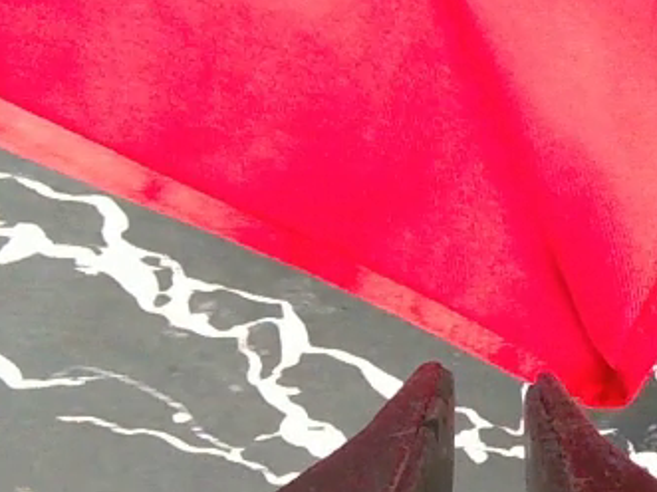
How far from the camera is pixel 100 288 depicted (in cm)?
23.8

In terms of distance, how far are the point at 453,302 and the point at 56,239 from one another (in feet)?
0.336

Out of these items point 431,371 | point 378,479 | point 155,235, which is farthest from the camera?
point 155,235

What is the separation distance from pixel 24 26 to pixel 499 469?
177 millimetres

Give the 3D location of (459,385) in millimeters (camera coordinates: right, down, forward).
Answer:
(39, 41, 250)

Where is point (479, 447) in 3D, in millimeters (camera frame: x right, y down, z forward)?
(47, 62, 259)

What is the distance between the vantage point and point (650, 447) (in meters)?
0.259

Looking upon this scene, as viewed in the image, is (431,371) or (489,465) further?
(489,465)

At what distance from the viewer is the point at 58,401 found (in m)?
0.255

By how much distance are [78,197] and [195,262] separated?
32 mm

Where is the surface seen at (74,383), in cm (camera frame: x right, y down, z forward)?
(-6.8, 3.8, 25.2)

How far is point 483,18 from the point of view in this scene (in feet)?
0.649

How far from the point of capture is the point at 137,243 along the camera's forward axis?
0.762 ft

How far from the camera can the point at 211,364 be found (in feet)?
0.814

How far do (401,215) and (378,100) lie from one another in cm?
3.1

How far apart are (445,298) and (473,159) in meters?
0.040

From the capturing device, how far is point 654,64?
0.194 m

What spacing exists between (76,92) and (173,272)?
0.051 metres

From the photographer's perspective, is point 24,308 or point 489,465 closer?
point 24,308

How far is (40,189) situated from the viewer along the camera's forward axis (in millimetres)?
227

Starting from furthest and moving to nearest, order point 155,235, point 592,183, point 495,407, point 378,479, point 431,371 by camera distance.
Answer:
point 495,407
point 155,235
point 592,183
point 431,371
point 378,479

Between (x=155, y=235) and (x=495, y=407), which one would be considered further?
(x=495, y=407)

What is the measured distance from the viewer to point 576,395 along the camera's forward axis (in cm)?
24.1
